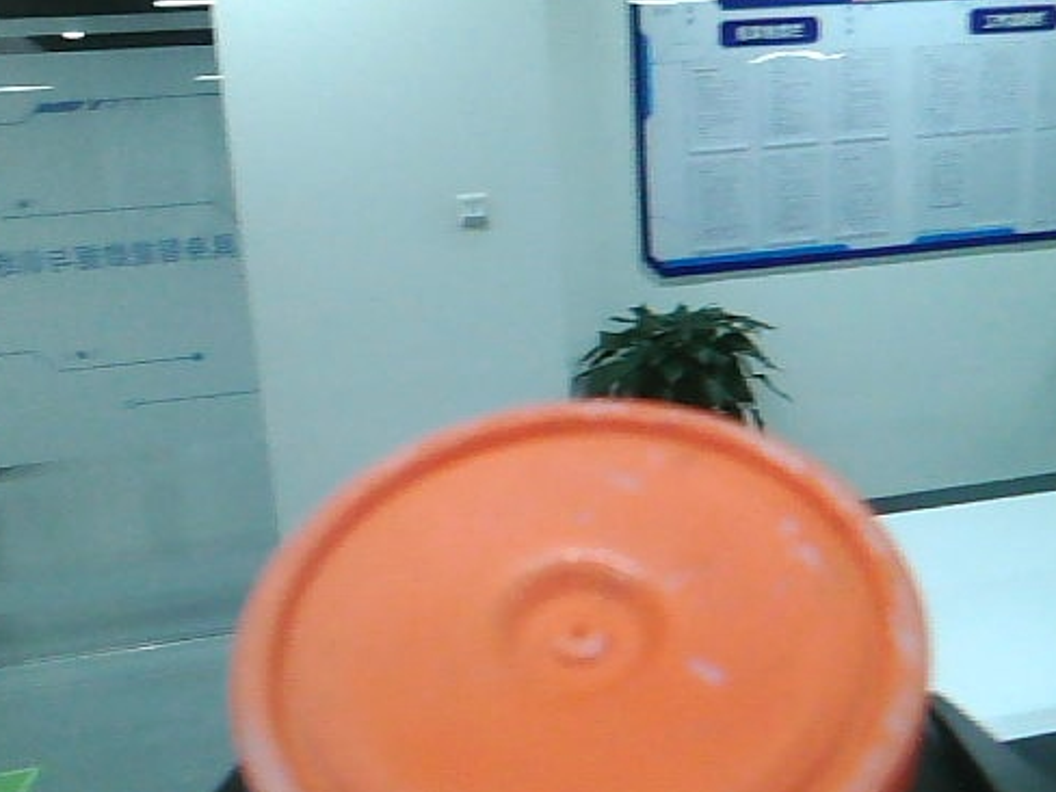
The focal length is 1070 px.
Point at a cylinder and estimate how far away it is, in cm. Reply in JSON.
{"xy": [578, 680], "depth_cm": 7.8}
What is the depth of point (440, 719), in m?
0.08
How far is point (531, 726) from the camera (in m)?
0.07
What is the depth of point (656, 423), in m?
0.09
